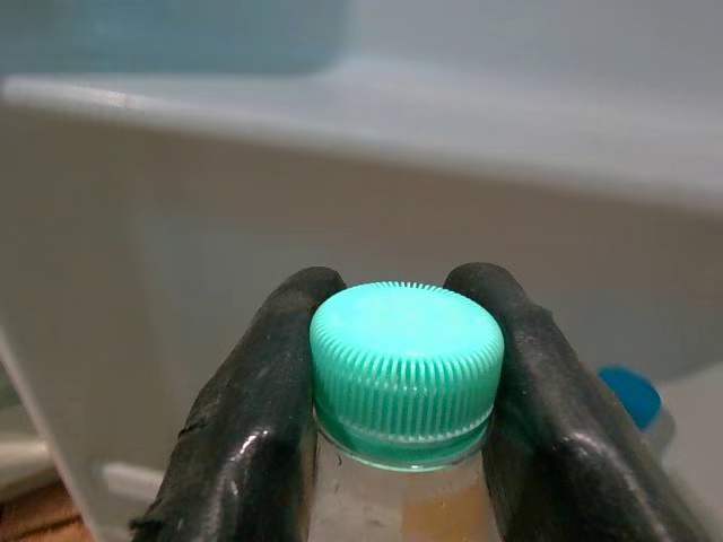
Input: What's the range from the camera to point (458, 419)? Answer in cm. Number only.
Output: 6.3
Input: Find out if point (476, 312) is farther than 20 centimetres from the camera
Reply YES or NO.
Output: NO.
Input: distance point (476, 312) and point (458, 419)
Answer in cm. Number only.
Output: 1.7
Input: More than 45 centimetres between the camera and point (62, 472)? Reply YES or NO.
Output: NO.
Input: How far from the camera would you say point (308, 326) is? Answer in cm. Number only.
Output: 7.2
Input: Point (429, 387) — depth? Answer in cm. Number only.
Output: 6.0
